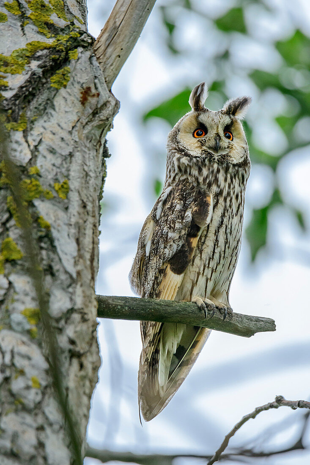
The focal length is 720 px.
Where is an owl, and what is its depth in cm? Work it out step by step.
Position in the image: (190, 240)
Edges: (150, 419), (204, 82)
Size in pixels = √((204 − 150)² + (419 − 82)²) = 341 px
Actual size ≈ 37.0 cm
Distance = focal length × actual size / size in pixels = 720 × 37.0 / 341 = 78.1 cm
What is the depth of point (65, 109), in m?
0.54
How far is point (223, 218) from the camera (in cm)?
77.9
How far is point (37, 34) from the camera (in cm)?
56.0
